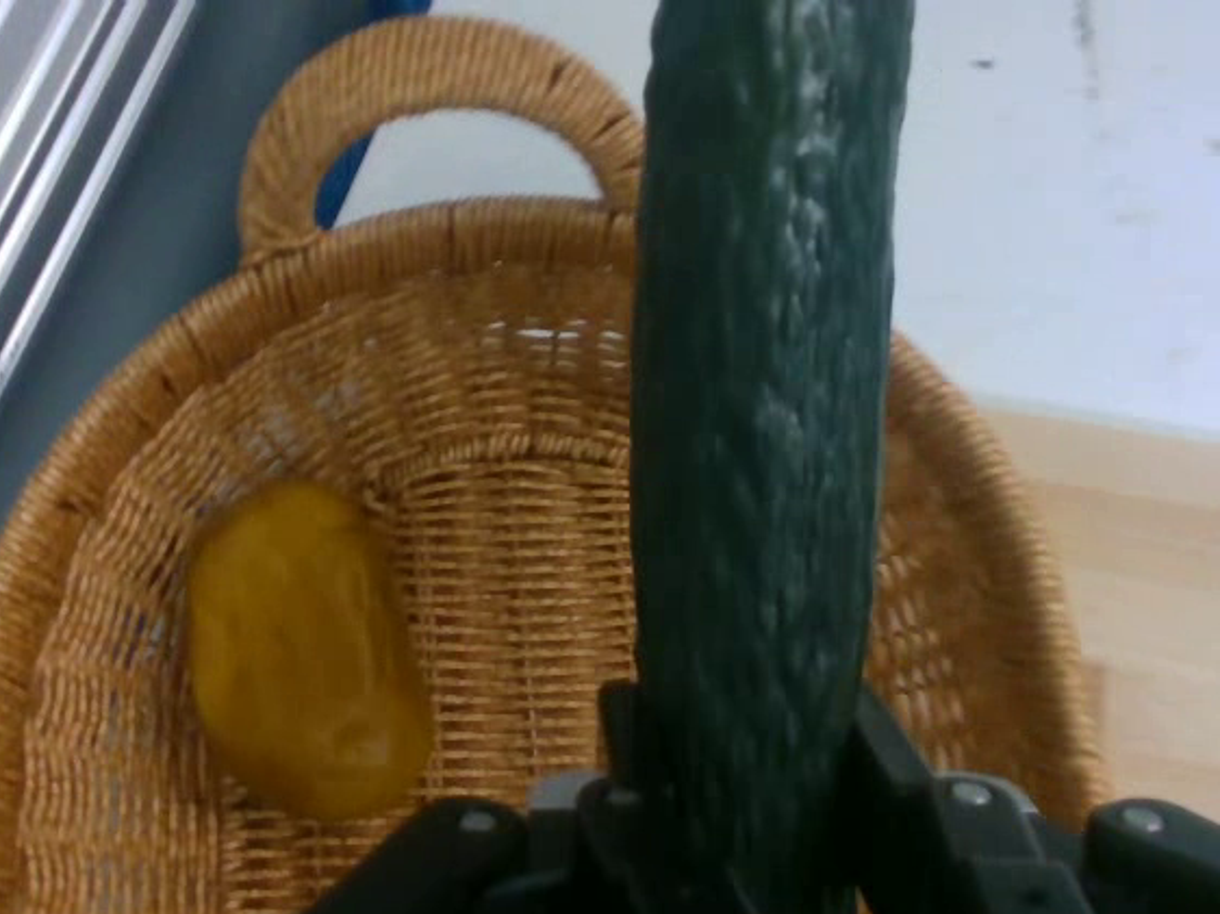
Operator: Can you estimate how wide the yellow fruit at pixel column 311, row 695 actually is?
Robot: 55 millimeters
